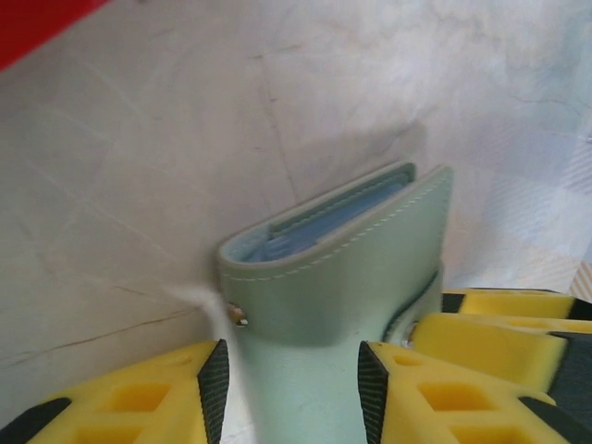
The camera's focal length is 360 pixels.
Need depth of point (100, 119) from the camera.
62 millimeters
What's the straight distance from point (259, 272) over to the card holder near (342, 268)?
21 millimeters
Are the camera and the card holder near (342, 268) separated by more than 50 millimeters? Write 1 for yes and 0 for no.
1
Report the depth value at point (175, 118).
70 millimeters
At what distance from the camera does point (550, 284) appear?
365 millimeters
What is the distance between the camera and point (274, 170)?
89 millimeters
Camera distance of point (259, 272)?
79 millimeters
